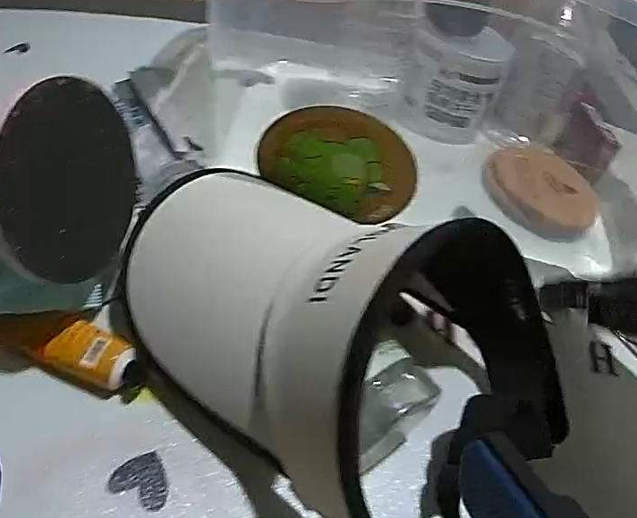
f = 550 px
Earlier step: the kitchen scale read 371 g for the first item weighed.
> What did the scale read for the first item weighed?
371 g
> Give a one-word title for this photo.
Clutter
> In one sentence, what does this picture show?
A cluttered white surface holds a large white cylinder with black rims, surrounded by round discs, a bottle, an orange tube and clear containers.
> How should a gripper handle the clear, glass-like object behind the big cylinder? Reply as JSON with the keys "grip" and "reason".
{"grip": "gentle and slow", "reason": "it looks like it could be breakable or slippery"}
> Could you estimate how far the point at (335, 161) is from the camera? Reply in plain English.
Roughly 0.316 metres.
